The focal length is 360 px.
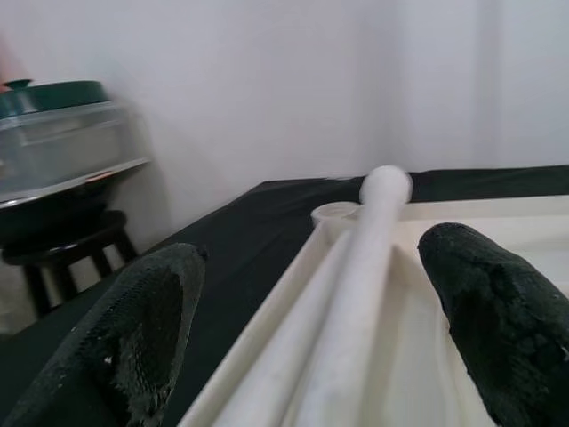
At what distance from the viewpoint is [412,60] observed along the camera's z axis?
53.8 centimetres

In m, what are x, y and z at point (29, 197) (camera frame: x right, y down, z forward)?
(-0.480, -0.022, 0.669)

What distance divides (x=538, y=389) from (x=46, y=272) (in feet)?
3.026

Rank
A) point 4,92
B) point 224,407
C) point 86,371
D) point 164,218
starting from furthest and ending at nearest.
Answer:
point 164,218
point 4,92
point 224,407
point 86,371

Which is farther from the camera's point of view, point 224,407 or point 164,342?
point 224,407

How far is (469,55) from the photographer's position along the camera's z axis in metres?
0.506

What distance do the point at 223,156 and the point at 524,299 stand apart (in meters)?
0.755

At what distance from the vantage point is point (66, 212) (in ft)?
2.450

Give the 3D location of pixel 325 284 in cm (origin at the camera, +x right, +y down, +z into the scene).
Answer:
(2.9, 5.5, 26.7)

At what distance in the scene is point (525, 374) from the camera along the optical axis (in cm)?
6.3

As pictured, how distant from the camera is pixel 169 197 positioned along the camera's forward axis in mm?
890

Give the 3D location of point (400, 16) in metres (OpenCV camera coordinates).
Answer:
(0.166, -0.282, 0.524)

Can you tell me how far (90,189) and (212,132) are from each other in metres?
0.285

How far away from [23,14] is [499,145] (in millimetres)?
1052

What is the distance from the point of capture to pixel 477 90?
1.693 feet

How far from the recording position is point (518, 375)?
64mm

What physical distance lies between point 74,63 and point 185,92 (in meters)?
0.310

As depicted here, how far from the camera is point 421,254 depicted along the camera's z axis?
0.103m

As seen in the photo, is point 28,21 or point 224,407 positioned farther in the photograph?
point 28,21

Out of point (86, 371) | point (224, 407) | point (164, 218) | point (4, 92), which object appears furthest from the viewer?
point (164, 218)

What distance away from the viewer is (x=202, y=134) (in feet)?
2.580

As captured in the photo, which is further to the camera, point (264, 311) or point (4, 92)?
point (4, 92)

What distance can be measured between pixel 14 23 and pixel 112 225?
55.2 centimetres
